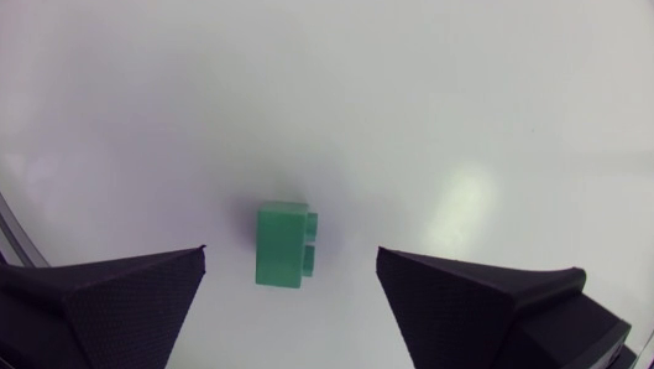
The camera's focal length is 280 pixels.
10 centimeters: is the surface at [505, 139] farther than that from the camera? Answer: yes
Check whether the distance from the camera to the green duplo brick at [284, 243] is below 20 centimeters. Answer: yes
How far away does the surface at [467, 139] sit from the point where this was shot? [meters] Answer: roughly 0.139 meters
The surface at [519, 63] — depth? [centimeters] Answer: roughly 13.7 centimeters
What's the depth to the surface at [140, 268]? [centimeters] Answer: roughly 5.7 centimeters
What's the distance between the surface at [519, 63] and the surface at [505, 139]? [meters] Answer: roughly 0.054 meters
